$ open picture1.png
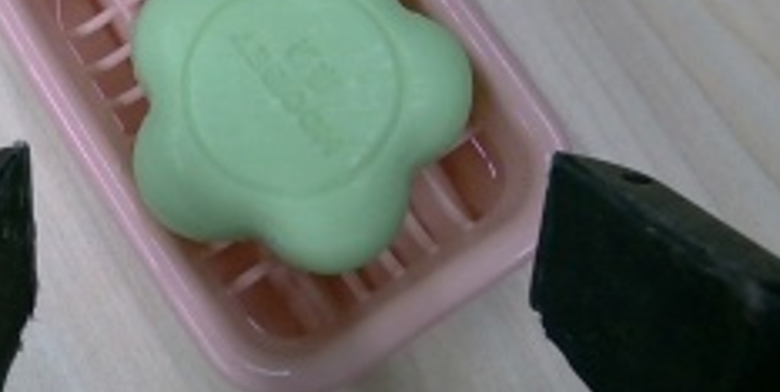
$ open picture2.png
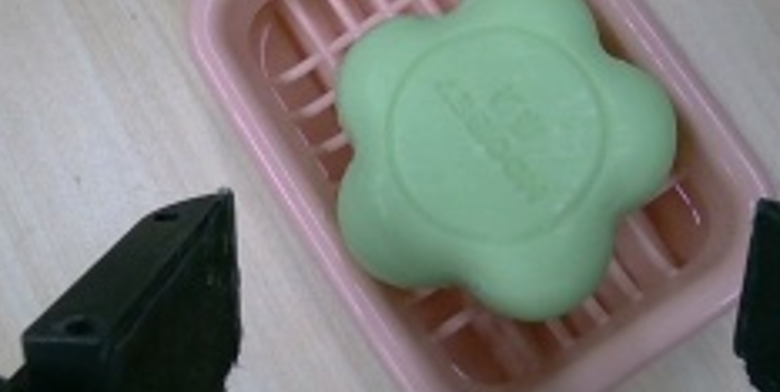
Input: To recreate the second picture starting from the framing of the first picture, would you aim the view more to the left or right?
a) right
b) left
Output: b
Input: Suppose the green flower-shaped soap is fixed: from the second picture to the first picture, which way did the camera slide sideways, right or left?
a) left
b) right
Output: b
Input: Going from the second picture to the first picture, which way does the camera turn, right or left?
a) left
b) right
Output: b
